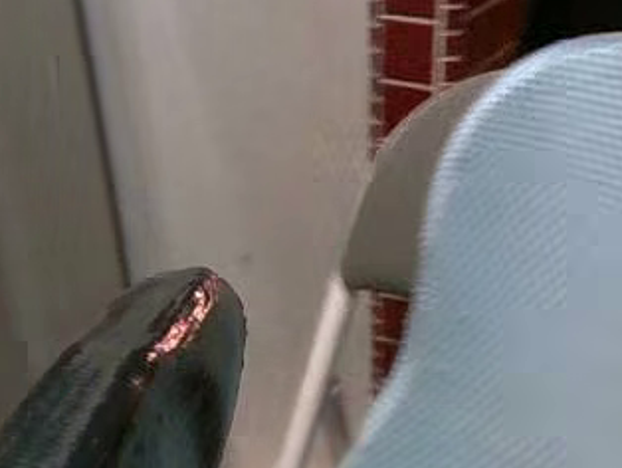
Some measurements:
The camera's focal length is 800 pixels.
> Let me know the depth of the surface at (133, 465).
Options: 14.3 centimeters | 3.3 centimeters | 6.9 centimeters | 1.6 centimeters
6.9 centimeters
> For this image, determine the depth of the surface at (464, 312).
Options: 46.9 centimeters | 27.8 centimeters | 78.9 centimeters
46.9 centimeters
> So how far away from us is the surface at (543, 213) in this picture?
Options: 127.1 centimeters | 44.9 centimeters | 75.5 centimeters
44.9 centimeters
> Give me the depth of the surface at (171, 137).
Options: 184.7 centimeters | 86.3 centimeters
86.3 centimeters
> Can you tell how far the surface at (474, 423) is from the camera?
Options: 18.2 centimeters | 11.5 centimeters | 45.2 centimeters | 28.7 centimeters
45.2 centimeters
> Tell me how far into the scene the surface at (436, 395) sits, measured from the camera.
Options: 47.1 centimeters | 77.8 centimeters
47.1 centimeters
> What's the 3D distance the surface at (133, 465) to the surface at (464, 312)?
Options: 41.4 centimeters | 69.5 centimeters
41.4 centimeters
> In this picture, how far from the camera is the surface at (484, 288)?
Options: 25.2 centimeters | 85.1 centimeters | 156.2 centimeters | 46.3 centimeters
46.3 centimeters
